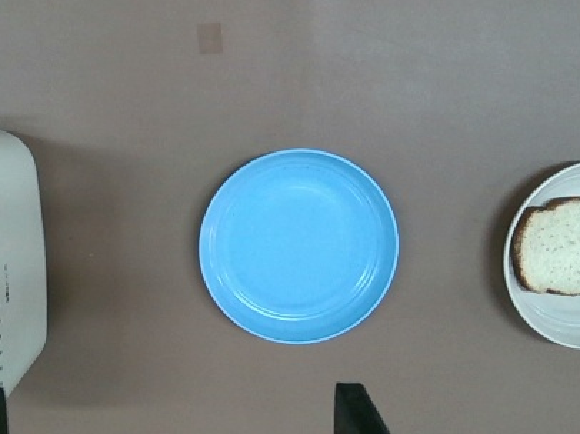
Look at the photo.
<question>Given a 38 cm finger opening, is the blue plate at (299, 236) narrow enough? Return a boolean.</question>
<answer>True</answer>
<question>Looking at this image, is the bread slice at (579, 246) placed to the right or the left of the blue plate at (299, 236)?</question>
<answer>Right.</answer>
